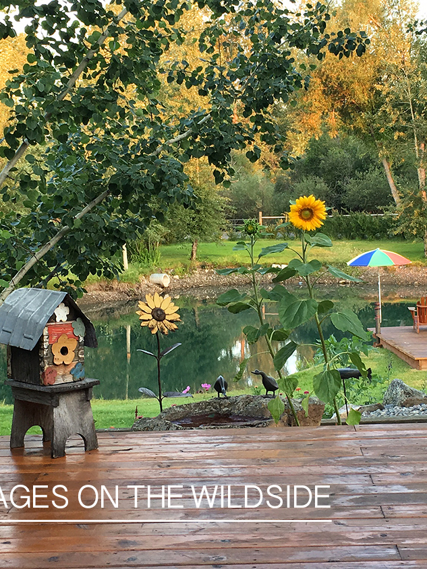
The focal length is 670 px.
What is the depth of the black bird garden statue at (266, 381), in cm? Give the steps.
Opposite edges: (258, 369), (273, 396)
Physical size ≈ 20.2 cm
Size in pixels = √((273 - 258)² + (396 - 369)²) = 31 px
Distance = focal length × physical size / size in pixels = 670 × 20.2 / 31 = 436.6 cm
